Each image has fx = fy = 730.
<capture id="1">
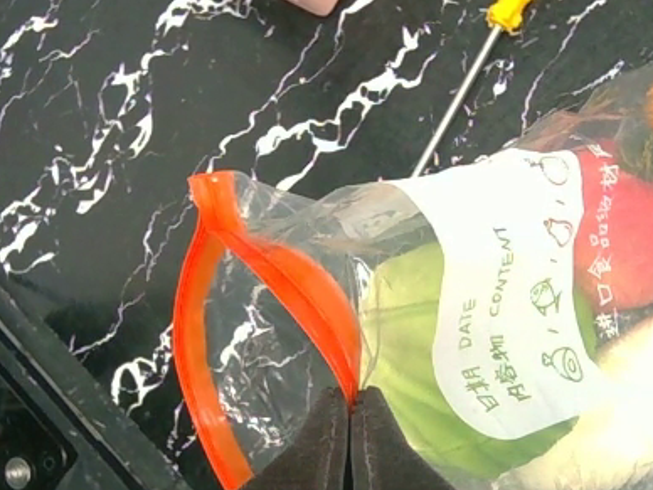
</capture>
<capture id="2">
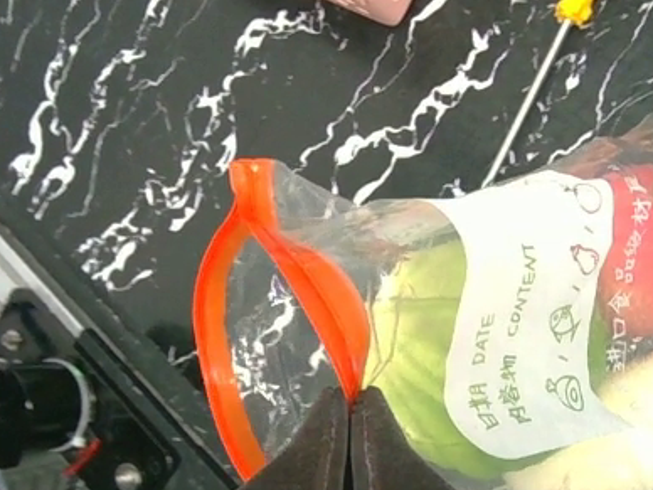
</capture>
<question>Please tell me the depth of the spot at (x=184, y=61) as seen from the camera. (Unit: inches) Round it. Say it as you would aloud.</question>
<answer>twenty inches</answer>
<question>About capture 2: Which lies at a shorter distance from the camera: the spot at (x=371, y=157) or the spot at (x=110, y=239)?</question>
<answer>the spot at (x=371, y=157)</answer>
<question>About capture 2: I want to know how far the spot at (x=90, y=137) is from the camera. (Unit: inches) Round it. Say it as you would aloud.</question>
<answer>twenty-two inches</answer>
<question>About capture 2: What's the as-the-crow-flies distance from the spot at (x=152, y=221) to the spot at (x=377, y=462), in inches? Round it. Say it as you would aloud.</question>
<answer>seventeen inches</answer>
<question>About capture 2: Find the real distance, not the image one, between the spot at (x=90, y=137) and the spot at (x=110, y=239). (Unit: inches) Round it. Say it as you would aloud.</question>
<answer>three inches</answer>
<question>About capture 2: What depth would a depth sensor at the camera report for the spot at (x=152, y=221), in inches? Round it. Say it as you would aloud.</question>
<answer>twenty inches</answer>
